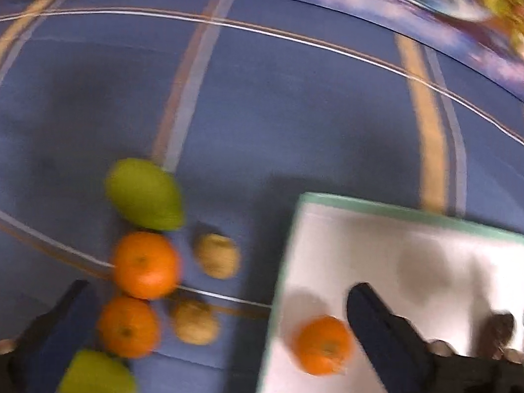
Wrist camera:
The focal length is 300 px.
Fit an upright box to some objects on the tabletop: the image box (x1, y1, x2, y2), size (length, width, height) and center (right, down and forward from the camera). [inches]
1. green lemon: [105, 158, 184, 231], [1.9, 1.3, 1.2], [-2.6, 0.1, 6.6] in

